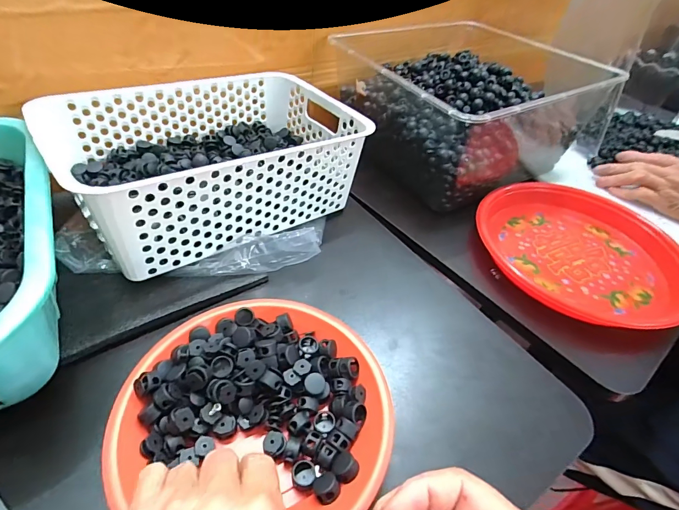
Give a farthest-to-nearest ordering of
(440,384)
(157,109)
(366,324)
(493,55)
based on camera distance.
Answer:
(493,55), (157,109), (366,324), (440,384)

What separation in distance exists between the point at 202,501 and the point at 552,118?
59.0cm

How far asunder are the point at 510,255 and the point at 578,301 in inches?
3.36

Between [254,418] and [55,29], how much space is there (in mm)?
428

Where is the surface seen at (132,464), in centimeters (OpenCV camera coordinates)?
(-13.7, 13.8, 25.1)

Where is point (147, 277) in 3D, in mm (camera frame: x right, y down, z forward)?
(-181, 21, 359)

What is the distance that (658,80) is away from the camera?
3.177 ft

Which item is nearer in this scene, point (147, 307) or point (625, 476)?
point (147, 307)

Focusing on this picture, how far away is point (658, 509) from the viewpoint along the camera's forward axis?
0.495 m

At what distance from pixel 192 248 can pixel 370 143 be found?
310 mm

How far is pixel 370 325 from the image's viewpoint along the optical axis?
0.375 meters

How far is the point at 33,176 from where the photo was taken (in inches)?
12.11

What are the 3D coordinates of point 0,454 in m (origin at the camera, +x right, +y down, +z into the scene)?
(-0.281, 0.165, 0.315)

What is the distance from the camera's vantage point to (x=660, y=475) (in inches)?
19.28

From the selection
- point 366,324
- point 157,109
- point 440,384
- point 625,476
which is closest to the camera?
point 440,384

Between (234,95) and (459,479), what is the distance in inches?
19.23

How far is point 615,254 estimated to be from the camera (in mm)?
465

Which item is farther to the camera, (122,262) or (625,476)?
(625,476)

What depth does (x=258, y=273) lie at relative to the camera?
15.68 inches

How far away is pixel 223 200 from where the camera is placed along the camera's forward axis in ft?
1.180

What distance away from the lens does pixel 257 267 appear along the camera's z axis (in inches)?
15.60

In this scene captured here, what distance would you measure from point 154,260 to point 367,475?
0.258 m

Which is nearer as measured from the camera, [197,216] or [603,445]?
[197,216]
